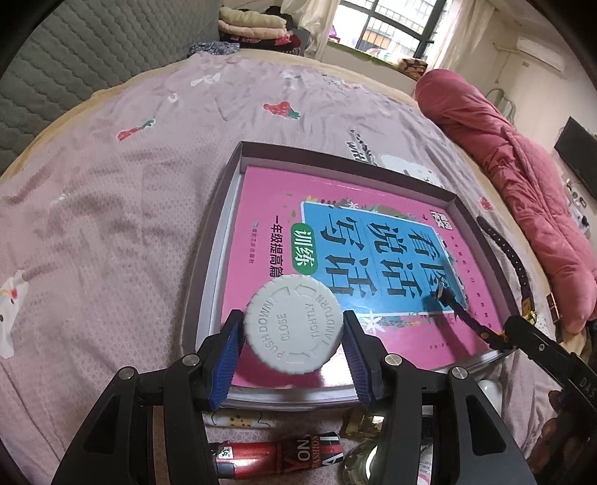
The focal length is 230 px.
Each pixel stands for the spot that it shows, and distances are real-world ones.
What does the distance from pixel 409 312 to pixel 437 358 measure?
47 mm

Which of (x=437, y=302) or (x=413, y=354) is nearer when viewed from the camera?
(x=413, y=354)

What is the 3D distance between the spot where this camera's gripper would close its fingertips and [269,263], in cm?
4.8

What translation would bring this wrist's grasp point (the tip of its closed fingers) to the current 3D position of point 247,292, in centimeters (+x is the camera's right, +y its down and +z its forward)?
(-3.0, -1.1, 1.4)

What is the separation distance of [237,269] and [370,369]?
0.360 feet

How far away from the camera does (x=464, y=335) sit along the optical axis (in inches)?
6.33

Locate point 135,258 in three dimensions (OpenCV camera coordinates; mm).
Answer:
(-117, 2, 140)

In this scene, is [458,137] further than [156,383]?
Yes

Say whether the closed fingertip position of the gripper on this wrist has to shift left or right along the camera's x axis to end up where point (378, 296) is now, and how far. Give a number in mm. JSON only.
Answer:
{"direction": "right", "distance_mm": 65}

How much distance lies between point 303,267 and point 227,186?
0.297 feet

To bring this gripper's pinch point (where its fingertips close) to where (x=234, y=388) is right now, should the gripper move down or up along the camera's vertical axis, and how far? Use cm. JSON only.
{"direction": "down", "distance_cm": 3.5}

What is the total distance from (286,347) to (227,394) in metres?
0.03

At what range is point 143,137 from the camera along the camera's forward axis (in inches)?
8.49

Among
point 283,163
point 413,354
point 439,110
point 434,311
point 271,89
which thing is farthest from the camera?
point 439,110

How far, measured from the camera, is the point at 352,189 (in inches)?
9.77

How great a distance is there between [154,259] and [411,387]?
0.17 m

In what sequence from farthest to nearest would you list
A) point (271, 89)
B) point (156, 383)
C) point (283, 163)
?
point (271, 89) → point (283, 163) → point (156, 383)

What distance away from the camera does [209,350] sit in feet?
0.28

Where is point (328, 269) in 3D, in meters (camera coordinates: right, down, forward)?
(0.026, 0.010, 0.174)

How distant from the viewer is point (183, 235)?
16.2cm

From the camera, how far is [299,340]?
10.0 centimetres

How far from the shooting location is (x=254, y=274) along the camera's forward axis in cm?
15.5

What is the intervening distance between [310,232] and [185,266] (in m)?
0.10

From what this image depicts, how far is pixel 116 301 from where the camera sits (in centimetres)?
11.7

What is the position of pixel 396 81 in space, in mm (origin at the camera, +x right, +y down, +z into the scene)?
(1258, -2159, 2035)

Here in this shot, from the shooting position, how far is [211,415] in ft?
0.30

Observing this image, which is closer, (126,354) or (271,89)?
(126,354)
